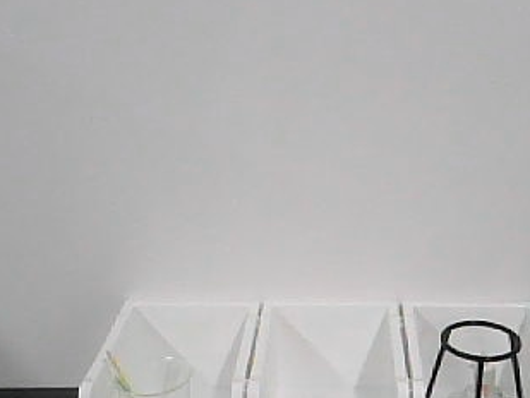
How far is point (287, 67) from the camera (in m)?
0.859
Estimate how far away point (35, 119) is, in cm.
88.9
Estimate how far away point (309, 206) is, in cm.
92.3
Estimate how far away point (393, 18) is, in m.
0.840
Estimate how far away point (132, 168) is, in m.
0.898
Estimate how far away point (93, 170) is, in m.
0.902
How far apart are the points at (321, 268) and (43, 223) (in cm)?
31.1
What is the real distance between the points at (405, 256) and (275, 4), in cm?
29.9
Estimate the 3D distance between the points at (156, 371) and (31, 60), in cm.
36.0
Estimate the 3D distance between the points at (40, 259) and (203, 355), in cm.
21.1
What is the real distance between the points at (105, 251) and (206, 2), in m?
0.291
